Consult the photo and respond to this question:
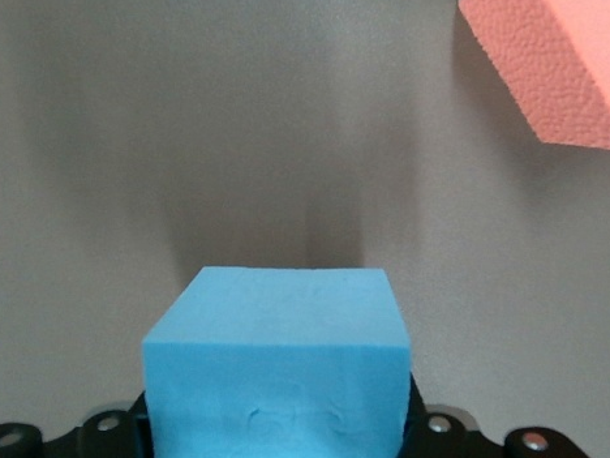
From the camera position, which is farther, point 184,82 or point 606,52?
point 184,82

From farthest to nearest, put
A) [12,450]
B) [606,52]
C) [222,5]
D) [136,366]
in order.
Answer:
[136,366] → [222,5] → [606,52] → [12,450]

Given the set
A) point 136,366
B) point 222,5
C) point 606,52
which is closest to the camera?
point 606,52

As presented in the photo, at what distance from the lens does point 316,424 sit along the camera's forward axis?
11.2cm

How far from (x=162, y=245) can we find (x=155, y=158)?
34 millimetres

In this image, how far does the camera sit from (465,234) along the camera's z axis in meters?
0.194

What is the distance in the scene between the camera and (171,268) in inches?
7.87

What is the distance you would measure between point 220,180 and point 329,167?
0.136 feet

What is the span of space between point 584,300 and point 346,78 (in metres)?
0.128

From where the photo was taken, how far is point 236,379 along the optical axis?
11.1 cm

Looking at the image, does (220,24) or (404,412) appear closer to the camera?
(404,412)

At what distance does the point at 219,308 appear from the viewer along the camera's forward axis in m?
0.130

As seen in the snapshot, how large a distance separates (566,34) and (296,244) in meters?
0.115

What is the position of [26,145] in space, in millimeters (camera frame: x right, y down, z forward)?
(-105, -32, 191)

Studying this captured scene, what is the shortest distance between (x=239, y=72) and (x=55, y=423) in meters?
0.162

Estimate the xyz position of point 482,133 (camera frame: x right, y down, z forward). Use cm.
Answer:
(6.7, -3.6, 18.6)

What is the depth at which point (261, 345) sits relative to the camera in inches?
4.31

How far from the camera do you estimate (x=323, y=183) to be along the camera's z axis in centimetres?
19.1

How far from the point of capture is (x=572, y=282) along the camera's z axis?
197 millimetres

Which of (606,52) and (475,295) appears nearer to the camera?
(606,52)

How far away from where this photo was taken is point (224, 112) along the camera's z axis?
0.614ft

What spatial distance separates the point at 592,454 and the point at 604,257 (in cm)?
8.5

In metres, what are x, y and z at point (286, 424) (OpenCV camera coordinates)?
(-0.004, 0.043, 0.113)
